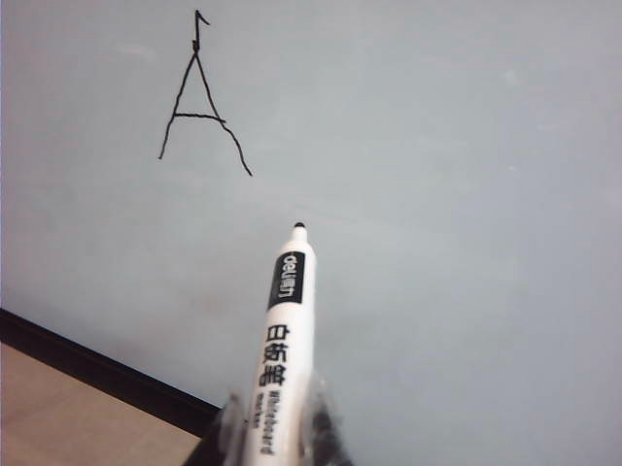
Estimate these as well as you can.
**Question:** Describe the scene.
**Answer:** A gripper holds a white whiteboard marker with a black tip in front of a pale grey-blue board. A shape like a letter A with a small hooked line on top is drawn on the board in black. A dark edge and a patch of tan surface show at the lower left.

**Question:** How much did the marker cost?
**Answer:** I can't tell the marker's price from the photo.

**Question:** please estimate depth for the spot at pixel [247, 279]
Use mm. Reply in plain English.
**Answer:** The distance between the lens and the spot at pixel [247, 279] is 372 mm.

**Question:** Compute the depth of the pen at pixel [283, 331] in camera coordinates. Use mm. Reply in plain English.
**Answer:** In this image, the depth of the pen at pixel [283, 331] is roughly 107 mm.

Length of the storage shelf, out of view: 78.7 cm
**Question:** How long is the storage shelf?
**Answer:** The storage shelf is 78.7 cm long.

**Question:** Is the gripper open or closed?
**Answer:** The gripper is closed around a marker.

